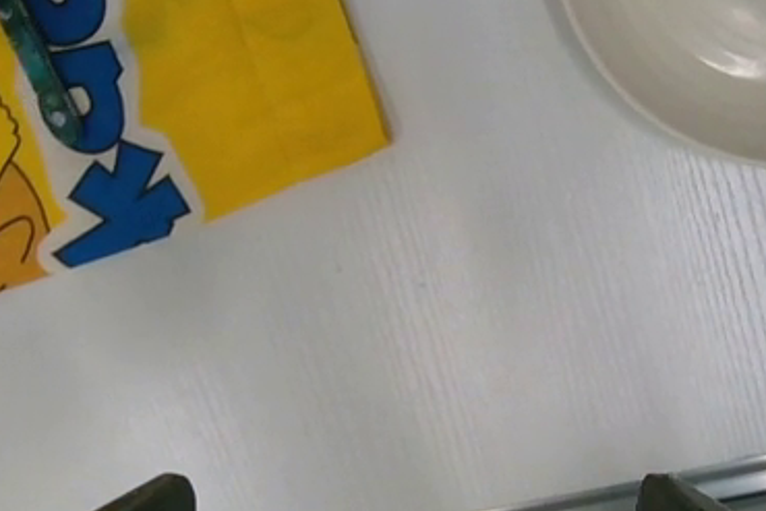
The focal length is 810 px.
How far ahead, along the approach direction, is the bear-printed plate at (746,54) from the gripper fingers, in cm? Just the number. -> 21.8
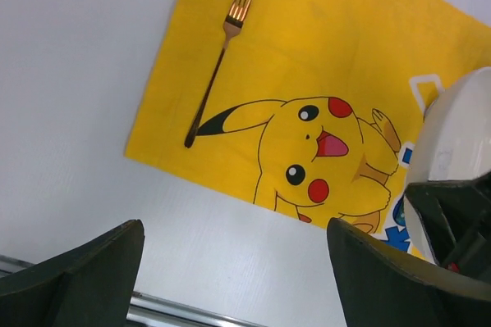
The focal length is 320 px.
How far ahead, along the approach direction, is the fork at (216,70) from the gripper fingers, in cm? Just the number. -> 29.6
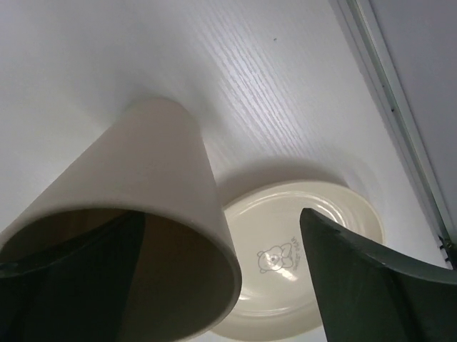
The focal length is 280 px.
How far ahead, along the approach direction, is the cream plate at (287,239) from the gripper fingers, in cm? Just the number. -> 4.5
